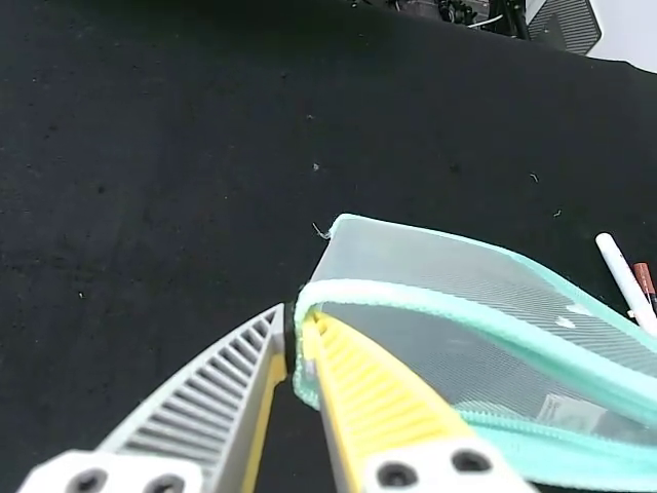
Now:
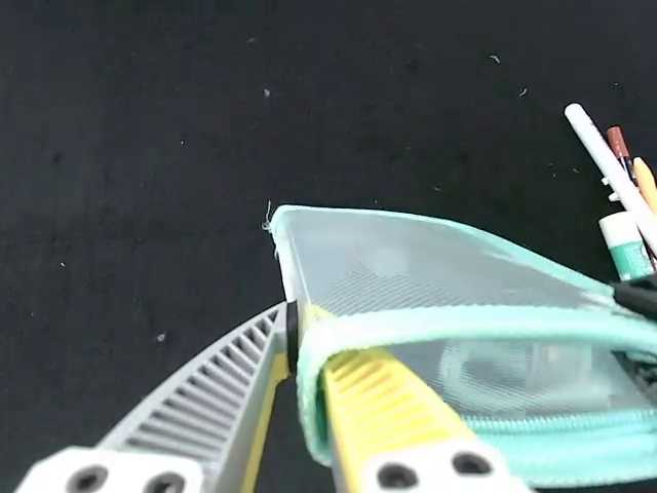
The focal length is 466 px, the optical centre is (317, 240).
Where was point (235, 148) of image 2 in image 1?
[275, 212]
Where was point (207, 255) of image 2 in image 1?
[228, 314]
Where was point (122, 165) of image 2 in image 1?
[163, 208]
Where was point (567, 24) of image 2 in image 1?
[605, 157]
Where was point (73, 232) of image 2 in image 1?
[100, 265]
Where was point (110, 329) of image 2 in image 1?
[114, 372]
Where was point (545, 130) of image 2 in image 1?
[574, 254]
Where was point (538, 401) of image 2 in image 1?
out of view
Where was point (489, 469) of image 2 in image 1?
on the gripper
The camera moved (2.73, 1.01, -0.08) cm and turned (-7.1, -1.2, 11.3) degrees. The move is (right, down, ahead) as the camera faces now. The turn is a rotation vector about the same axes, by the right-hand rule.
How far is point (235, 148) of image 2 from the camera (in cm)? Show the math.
Match in image 1: (275, 212)
Lens distortion: small
With the camera's turn undone = (275, 212) rotated by (7.1, 1.2, -11.3) degrees = (274, 162)
Shift in x = 274 - 235 = 39 px
Pixels from centre = 274 - 317 = -43 px
Depth = (focal length * move right - pixels from centre * move ahead) / shift = (466 * 2.73 - (-43) * (-0.08)) / 39 = (1272.18 - 3.44) / 39 = 1268.74 / 39 = 32.5 cm
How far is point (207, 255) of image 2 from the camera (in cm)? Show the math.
Match in image 1: (228, 314)
Lens distortion: small
With the camera's turn undone = (228, 314) rotated by (7.1, 1.2, -11.3) degrees = (249, 271)
Shift in x = 249 - 207 = 42 px
Pixels from centre = 249 - 317 = -68 px
Depth = (focal length * move right - pixels from centre * move ahead) / shift = (466 * 2.73 - (-68) * (-0.08)) / 42 = (1272.18 - 5.44) / 42 = 1266.74 / 42 = 30.2 cm
